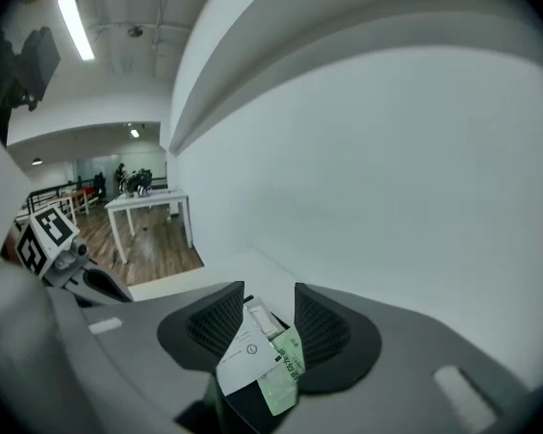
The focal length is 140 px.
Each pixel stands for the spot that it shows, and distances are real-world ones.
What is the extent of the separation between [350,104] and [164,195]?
7.130 feet

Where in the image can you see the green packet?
(285, 374)

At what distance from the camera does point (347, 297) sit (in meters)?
0.08

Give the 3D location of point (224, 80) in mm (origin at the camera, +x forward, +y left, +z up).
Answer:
(519, 226, 653)

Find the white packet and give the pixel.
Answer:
(245, 349)

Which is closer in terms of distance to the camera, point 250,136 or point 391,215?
point 391,215

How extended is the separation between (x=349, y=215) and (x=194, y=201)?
4.935 ft

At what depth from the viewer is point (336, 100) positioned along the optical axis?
252 mm

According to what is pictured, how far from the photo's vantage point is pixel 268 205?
0.48m

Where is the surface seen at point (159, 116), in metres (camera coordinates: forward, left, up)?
(2.375, 2.533, 2.227)

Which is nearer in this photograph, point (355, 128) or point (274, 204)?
point (355, 128)

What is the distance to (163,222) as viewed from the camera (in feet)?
8.75

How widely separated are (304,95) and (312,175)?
21.9 cm

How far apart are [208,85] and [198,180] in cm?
80.8

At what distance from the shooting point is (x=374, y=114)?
0.20 metres

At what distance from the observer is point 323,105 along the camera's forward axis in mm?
276

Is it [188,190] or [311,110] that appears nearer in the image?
[311,110]

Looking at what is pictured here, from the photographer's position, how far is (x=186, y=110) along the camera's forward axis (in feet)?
2.66

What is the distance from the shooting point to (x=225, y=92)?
2.039 ft
